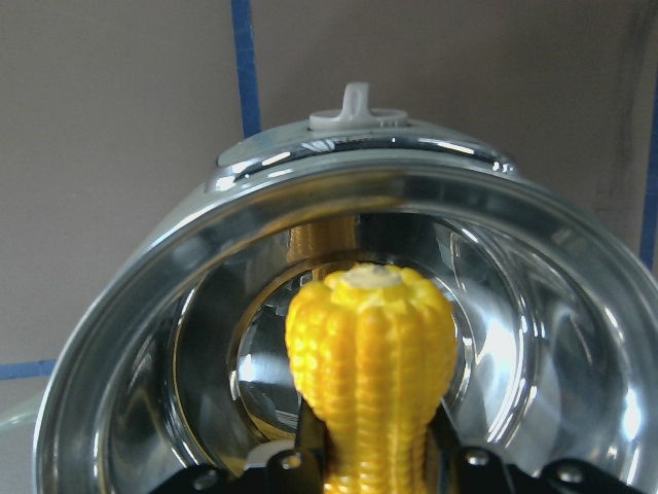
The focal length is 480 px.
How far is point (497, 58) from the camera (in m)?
0.268
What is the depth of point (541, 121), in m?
0.279
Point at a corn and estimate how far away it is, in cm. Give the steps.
Location: (371, 342)
Edges: (294, 379), (450, 379)
Apparent span = 450 - 294 = 156 px
Physical span ≈ 4.6 cm
Distance from the camera = focal length * physical span / apparent span = 480 * 4.6 / 156 = 14.2 cm
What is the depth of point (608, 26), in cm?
26.8
